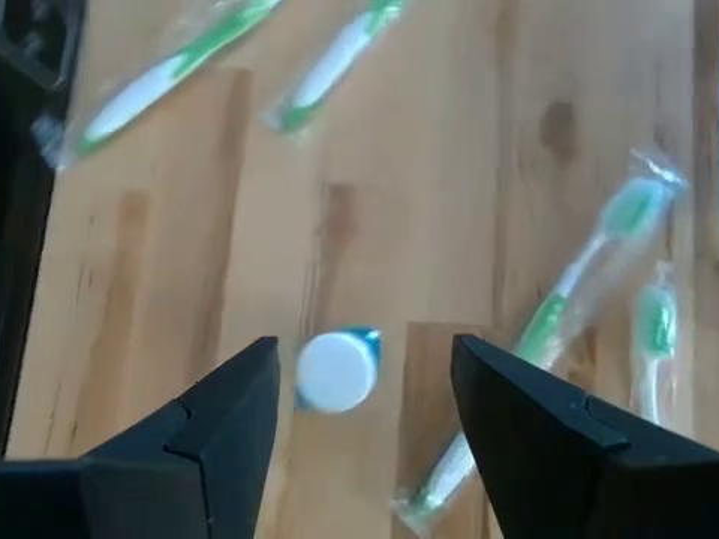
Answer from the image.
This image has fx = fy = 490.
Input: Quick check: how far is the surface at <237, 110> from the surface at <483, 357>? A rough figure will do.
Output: roughly 197 mm
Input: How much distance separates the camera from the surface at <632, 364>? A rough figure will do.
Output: roughly 230 mm
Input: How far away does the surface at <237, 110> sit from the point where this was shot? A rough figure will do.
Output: roughly 242 mm
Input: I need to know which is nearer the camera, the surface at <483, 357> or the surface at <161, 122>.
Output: the surface at <483, 357>
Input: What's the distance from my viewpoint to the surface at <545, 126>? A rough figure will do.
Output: roughly 246 mm
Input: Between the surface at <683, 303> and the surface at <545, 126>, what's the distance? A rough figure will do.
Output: roughly 105 mm
